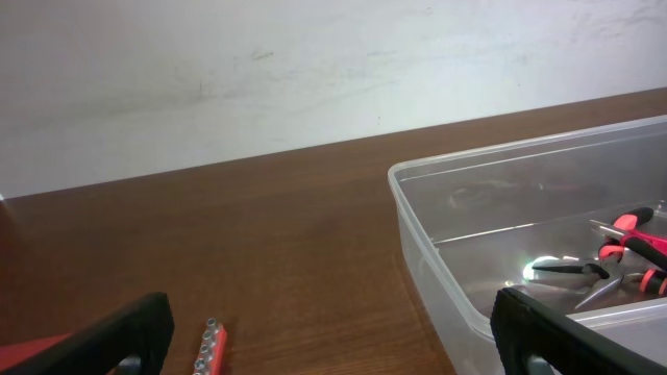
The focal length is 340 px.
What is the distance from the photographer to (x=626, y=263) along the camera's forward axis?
292 mm

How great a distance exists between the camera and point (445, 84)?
609 millimetres

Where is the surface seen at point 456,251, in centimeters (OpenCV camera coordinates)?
(12.5, 6.5, 34.7)

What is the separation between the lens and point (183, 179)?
0.587 metres

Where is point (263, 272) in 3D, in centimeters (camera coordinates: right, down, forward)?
(-7.7, 9.0, 36.1)

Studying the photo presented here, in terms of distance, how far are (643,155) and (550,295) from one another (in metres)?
0.180

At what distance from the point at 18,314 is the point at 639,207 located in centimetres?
67.3

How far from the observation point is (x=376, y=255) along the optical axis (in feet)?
1.179

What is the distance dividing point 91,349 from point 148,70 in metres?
0.587

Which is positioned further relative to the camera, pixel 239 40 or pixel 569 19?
pixel 569 19

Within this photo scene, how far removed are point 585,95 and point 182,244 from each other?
0.756m

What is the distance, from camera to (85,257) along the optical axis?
1.397 feet

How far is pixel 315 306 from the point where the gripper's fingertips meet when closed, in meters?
0.230

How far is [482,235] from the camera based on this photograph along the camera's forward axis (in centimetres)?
36.0

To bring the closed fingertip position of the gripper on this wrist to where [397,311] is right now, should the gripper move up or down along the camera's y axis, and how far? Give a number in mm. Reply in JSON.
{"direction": "down", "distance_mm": 74}

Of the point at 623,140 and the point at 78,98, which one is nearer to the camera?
the point at 623,140

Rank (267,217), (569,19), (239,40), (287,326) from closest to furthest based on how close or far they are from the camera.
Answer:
(287,326)
(267,217)
(239,40)
(569,19)

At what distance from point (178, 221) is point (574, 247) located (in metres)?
0.476

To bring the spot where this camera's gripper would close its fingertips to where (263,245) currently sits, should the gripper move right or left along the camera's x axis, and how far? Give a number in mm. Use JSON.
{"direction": "left", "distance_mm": 84}

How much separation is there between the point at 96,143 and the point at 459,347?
64.4 cm

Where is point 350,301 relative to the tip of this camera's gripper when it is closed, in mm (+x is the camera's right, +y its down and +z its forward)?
(15, 71, 217)

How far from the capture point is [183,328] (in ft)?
1.017

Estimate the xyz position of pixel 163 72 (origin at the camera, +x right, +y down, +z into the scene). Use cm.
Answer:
(-28.0, -18.9, 54.8)

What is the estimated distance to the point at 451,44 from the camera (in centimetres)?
57.8

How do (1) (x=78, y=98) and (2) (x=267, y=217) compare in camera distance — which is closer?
(2) (x=267, y=217)

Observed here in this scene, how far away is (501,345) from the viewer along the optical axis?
0.297 feet

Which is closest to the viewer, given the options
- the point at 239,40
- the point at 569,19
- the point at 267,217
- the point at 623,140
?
the point at 623,140
